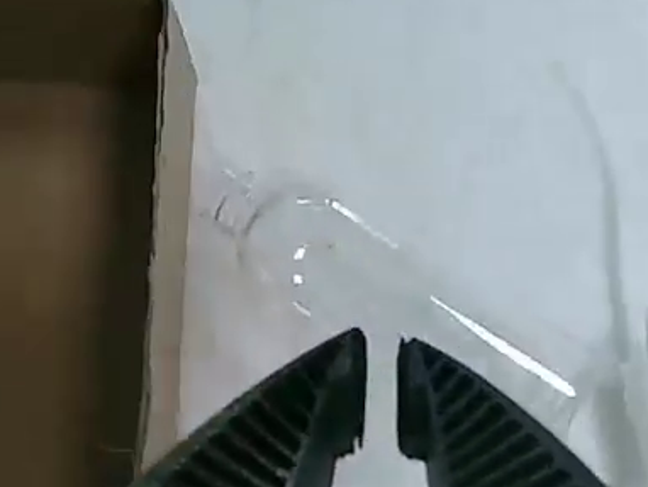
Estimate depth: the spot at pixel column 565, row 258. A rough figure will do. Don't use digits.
two hundred thirty-four millimetres
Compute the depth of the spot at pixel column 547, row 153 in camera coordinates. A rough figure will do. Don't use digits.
two hundred forty-five millimetres
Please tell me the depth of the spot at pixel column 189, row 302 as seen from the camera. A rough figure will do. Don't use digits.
two hundred thirty-one millimetres
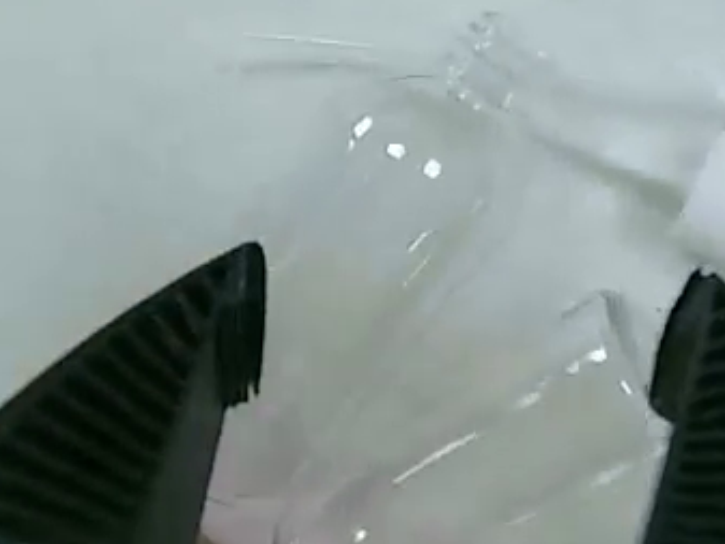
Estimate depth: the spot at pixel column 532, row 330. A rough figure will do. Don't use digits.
two hundred fifteen millimetres
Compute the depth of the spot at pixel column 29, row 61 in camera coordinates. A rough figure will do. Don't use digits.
two hundred forty millimetres
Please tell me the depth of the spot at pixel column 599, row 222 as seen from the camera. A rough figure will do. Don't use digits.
two hundred three millimetres
